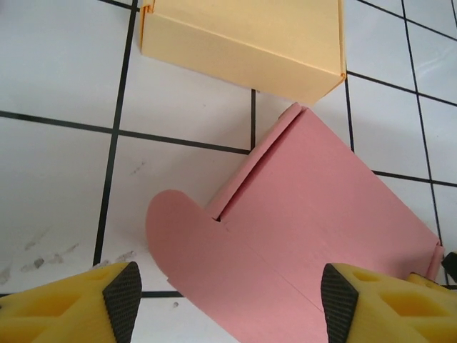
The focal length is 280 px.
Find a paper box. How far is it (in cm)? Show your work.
Pixel: (280, 48)
Edges: (141, 52), (343, 52)
Span in the image = 343 - 141 = 202 px
Real span ≈ 15.2 cm
Depth = focal length · real span / span in the image = 280 · 15.2 / 202 = 21.1 cm
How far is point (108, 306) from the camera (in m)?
0.073
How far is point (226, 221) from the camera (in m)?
0.161
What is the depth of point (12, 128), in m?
0.165
